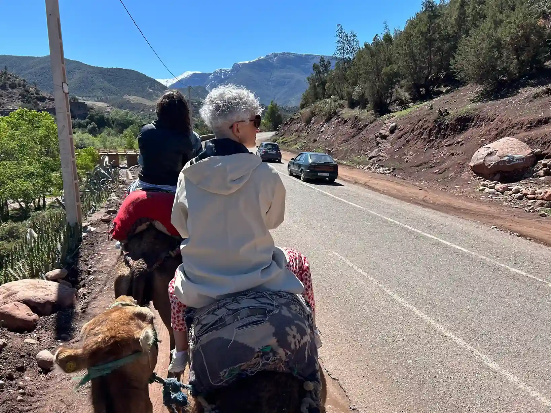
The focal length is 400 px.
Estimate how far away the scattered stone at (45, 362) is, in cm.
430.1
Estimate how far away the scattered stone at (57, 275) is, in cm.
643.4
